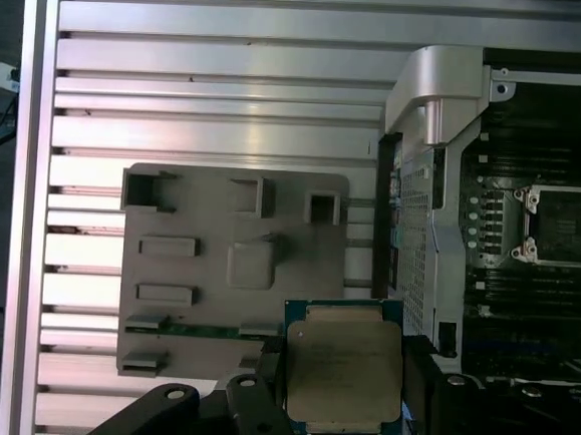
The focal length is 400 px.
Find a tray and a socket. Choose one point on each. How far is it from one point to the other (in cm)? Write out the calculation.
Tray: pixel (201, 256), depth ≈ 38.7 cm
Socket: pixel (567, 227), depth ≈ 37.2 cm
Offset in the image plane ≈ 35.1 cm
Depth offset = 38.7 - 37.2 = 1.5 cm
Total distance = √(offset in the image plane² + depth offset²) = √(35.1² + 1.5²) = 35.1 cm
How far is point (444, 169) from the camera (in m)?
0.24
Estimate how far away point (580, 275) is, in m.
0.37
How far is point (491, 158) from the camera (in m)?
0.37
